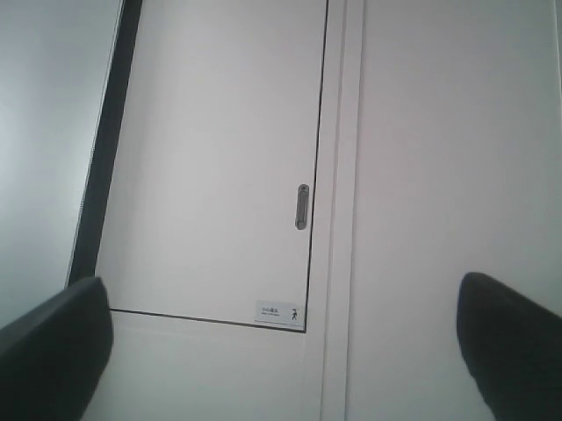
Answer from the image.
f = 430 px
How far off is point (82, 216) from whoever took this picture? 1.43 metres.
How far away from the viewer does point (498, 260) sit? 1.18 metres.
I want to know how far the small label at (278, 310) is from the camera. 1.27 metres.
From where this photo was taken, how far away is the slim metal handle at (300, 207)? 1.34 metres.
